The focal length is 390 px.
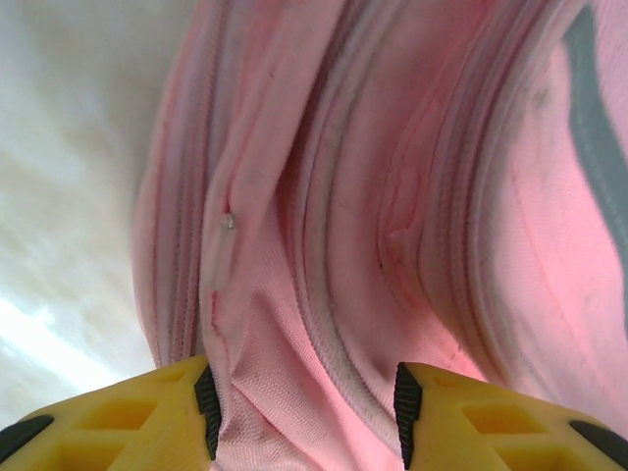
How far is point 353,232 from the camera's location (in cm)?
14.2

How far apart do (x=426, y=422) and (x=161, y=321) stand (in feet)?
0.327

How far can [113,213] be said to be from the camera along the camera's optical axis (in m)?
0.144

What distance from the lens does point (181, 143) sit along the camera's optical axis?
0.131m

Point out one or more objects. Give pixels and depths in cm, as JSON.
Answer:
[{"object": "pink backpack", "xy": [374, 197], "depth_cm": 14.4}]

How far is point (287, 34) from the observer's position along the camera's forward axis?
0.411ft

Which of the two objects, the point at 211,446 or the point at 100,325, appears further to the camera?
the point at 100,325

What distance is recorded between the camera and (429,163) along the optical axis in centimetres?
14.3

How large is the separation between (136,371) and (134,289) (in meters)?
0.047

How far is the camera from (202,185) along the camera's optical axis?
13.3cm

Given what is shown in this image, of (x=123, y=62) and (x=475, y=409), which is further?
(x=123, y=62)

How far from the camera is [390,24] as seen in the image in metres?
0.129

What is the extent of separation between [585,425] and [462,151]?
3.85 inches

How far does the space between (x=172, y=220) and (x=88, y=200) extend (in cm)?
3.3

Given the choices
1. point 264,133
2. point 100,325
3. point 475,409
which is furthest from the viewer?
point 100,325

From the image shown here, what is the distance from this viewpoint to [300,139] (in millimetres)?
131

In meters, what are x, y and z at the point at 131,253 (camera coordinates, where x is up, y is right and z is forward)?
(-0.006, -0.068, 0.148)

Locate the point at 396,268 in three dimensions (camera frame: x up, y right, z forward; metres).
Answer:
(-0.011, 0.034, 0.148)
